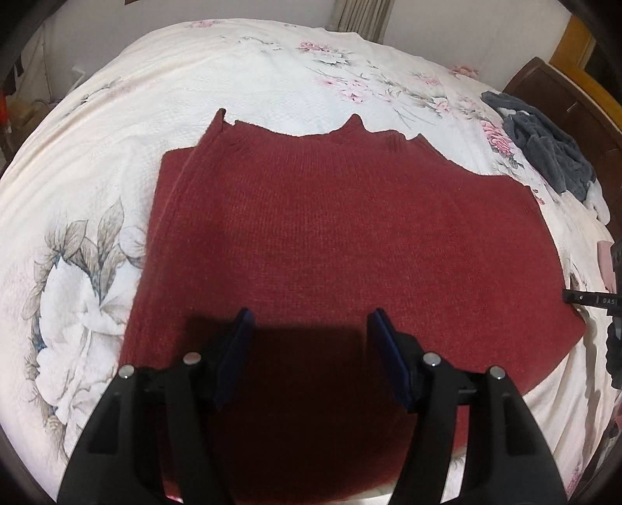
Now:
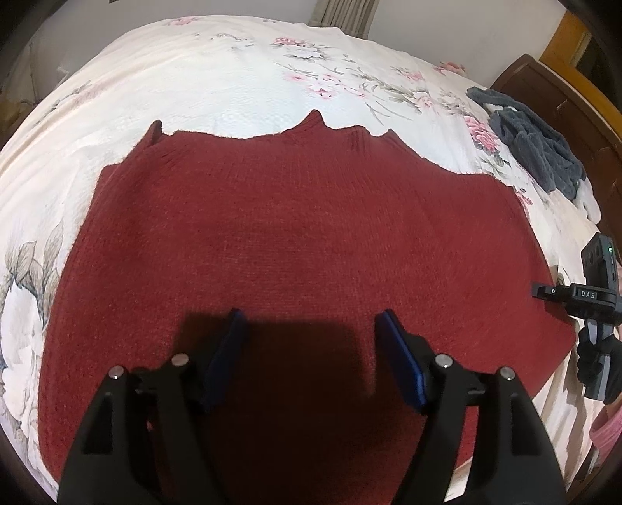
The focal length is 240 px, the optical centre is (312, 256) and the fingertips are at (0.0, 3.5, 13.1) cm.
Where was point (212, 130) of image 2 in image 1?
[266, 126]
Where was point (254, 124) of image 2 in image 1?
[300, 125]
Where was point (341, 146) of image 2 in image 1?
[380, 147]
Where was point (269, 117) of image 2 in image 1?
[311, 118]
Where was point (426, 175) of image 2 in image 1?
[454, 176]
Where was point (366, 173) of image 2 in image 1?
[405, 171]
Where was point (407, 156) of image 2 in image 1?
[436, 158]
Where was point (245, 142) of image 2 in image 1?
[299, 139]
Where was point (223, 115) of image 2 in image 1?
[270, 115]
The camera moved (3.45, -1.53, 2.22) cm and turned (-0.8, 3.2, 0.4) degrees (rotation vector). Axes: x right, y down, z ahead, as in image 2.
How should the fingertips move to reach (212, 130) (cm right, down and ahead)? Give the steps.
In image 1: (266, 126)
Lens distortion: too large to triangulate
Depth by eye ≈ 21.2 cm
Right of the camera ≈ -10.7 cm
Down from the camera ≈ -13.3 cm
From the fingertips = (right, down, depth) - fingertips = (-10.7, -13.3, 21.2) - (0.0, 3.5, 13.1) = (-10.7, -16.8, 8.1) cm
Would the fingertips close on that exact spot? no
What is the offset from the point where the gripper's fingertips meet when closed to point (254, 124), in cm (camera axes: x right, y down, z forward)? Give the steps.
In image 1: (300, 125)
Lens distortion: too large to triangulate
Depth by eye ≈ 23.4 cm
Right of the camera ≈ -6.5 cm
Down from the camera ≈ -14.7 cm
From the fingertips = (right, down, depth) - fingertips = (-6.5, -14.7, 23.4) - (0.0, 3.5, 13.1) = (-6.5, -18.2, 10.3) cm
Would the fingertips close on that exact spot? no
